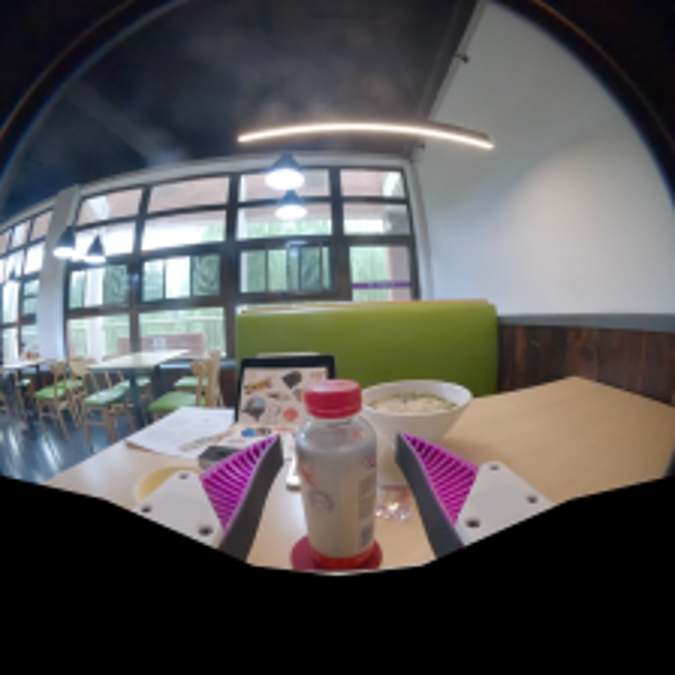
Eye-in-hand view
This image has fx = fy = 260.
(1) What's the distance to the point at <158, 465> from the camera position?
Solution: 14.9 inches
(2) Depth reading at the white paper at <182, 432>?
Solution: 22.5 inches
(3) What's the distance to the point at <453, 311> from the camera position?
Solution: 50.1 inches
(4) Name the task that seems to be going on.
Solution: Grasping or placing a bottle.
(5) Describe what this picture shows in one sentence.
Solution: A gripper with two purple-ribbed fingers is positioned around a red-capped bottle on a wooden table, with a white bowl, papers and a sticker-covered laptop nearby in a room with green seating and large windows.
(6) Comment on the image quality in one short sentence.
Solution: The fisheye view is well lit by daylight and lamps, but somewhat soft and low in resolution, with black borders.
